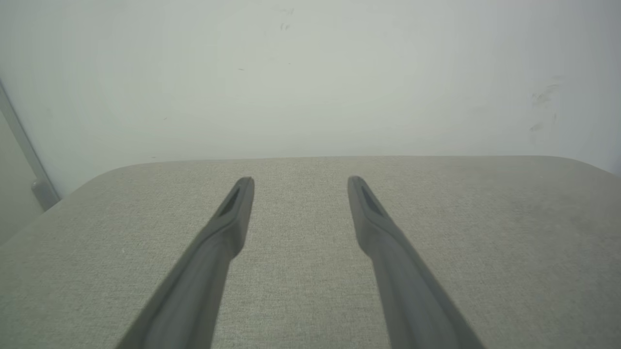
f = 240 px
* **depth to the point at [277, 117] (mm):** 630
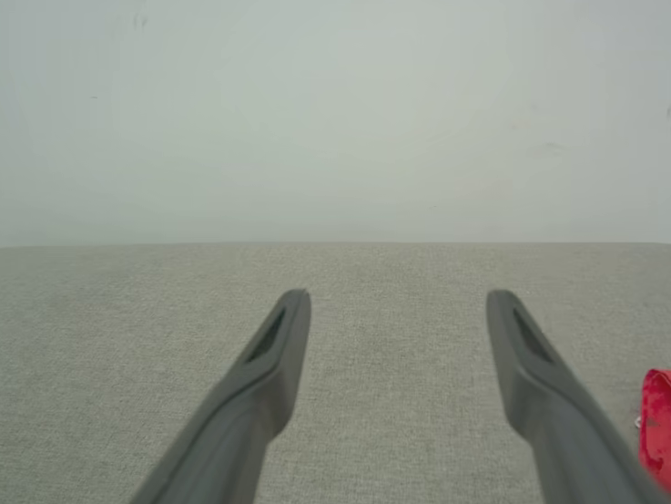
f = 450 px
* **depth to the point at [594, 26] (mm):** 515
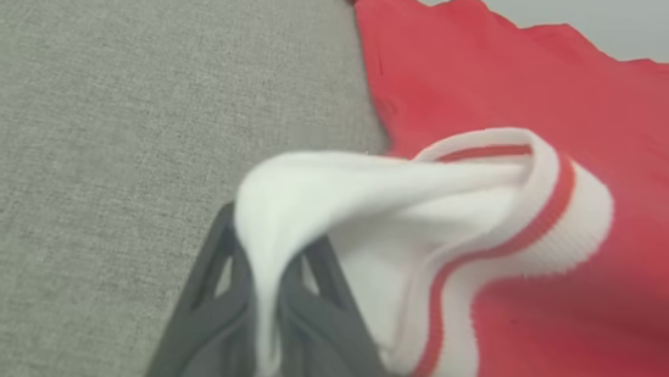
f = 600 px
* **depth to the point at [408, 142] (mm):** 268
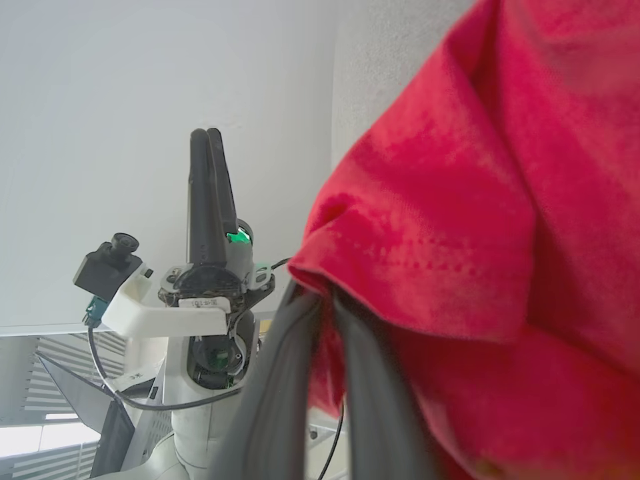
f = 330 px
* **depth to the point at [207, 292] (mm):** 223
